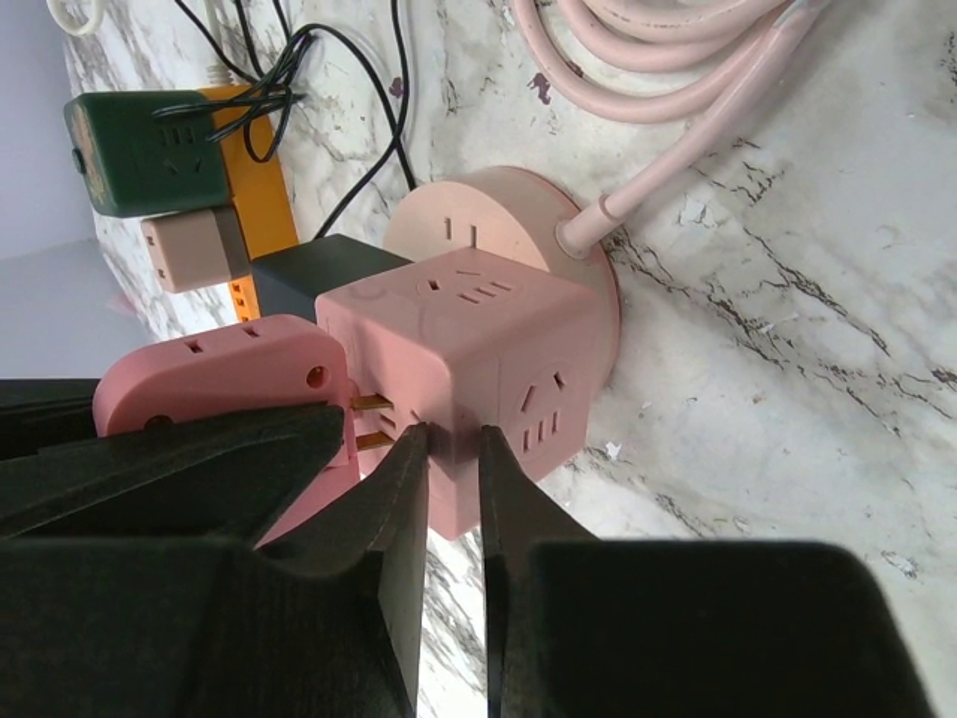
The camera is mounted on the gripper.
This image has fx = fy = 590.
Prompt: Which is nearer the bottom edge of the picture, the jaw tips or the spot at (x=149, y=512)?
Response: The spot at (x=149, y=512) is nearer the bottom of the picture than the jaw tips.

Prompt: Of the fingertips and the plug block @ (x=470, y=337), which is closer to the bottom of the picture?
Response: The fingertips are closer to the bottom edge than the plug block @ (x=470, y=337).

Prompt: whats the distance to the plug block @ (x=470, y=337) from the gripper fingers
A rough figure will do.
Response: The gap is 1 in.

